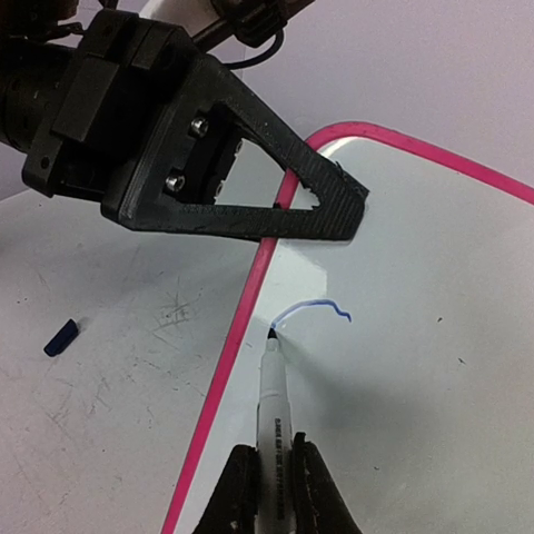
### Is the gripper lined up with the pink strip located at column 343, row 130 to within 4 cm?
no

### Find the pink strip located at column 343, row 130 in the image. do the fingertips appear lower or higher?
lower

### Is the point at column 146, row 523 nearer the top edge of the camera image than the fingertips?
no

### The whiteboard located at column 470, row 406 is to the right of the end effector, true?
yes

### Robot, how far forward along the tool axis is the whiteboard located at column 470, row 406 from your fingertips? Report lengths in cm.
2.9

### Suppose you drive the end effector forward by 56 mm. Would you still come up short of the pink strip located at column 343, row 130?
yes

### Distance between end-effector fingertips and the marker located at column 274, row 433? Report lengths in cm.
0.8

